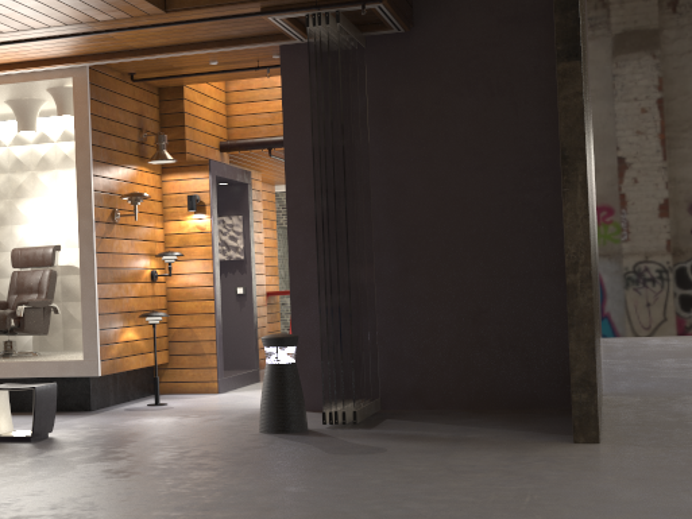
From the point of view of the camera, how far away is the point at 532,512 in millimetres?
5285

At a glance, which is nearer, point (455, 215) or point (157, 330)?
point (455, 215)

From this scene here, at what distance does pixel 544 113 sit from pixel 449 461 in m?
3.62

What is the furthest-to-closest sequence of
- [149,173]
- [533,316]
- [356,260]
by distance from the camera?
[149,173] → [533,316] → [356,260]

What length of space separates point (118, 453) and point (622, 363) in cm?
799

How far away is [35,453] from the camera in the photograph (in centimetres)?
763

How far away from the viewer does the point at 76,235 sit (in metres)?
11.9

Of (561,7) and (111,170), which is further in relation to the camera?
(111,170)

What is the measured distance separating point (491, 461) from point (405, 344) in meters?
2.95

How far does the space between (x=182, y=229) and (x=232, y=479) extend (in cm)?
566

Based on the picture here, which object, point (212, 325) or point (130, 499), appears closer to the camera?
point (130, 499)

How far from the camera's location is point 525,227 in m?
9.51

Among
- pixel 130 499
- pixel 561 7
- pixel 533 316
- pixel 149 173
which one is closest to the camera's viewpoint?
pixel 130 499

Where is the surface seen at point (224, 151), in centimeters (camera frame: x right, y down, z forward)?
(-131, -116, 1284)

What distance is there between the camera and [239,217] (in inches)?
510

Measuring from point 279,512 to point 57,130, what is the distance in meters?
7.54

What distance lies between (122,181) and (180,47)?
5.32ft

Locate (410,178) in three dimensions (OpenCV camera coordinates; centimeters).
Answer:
(51, -65, 970)

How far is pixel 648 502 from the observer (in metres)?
5.48

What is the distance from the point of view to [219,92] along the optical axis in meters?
12.9

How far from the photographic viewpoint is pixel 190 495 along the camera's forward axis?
233 inches

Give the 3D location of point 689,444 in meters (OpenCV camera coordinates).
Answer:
(2.01, 1.09, 7.30)

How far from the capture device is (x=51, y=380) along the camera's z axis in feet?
34.1
